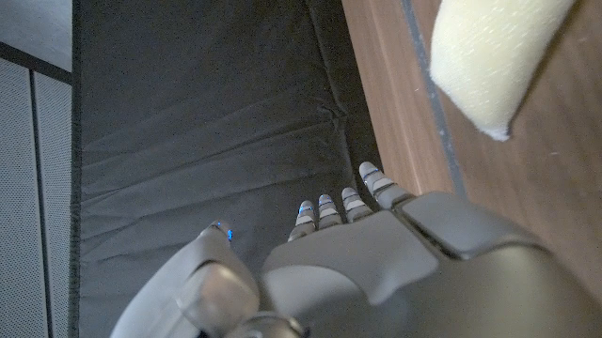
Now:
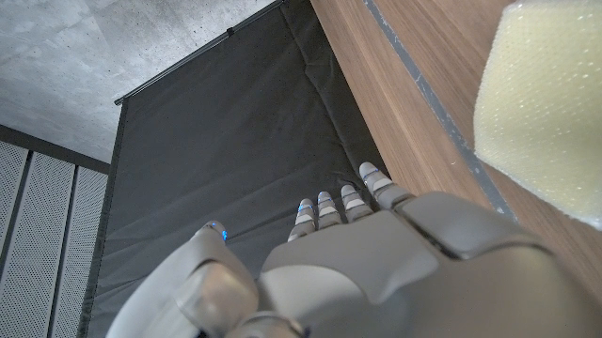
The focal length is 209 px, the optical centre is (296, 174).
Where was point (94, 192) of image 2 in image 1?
[58, 103]
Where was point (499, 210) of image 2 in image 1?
[442, 133]
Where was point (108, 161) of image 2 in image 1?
[68, 68]
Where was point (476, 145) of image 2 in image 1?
[431, 66]
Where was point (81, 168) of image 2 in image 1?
[37, 74]
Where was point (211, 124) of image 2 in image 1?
[185, 32]
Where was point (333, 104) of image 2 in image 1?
[322, 22]
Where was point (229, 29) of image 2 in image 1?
out of view
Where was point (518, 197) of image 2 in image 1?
[456, 119]
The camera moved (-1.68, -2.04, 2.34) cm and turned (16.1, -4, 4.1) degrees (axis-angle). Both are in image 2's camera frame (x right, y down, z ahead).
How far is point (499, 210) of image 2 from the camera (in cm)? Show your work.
Same point in image 1: (442, 133)
Lens distortion: small
With the camera's turn undone = (442, 133) rotated by (-16.1, 4, -4.1) degrees = (460, 181)
Disparity in x = 460 - 499 = -39 px
Pixels from centre = 460 - 296 = 164 px
Depth = (focal length * move right - pixels from centre * move ahead) / disparity = (209 * (-1.68) - 164 * 2.34) / (-39) = (-351.12 - 383.76) / (-39) = -734.88 / (-39) = 18.8 cm
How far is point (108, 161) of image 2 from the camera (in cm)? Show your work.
Same point in image 1: (68, 68)
Lens distortion: small, but non-square pixels can throw off triangulation
Depth ≈ 139.5 cm
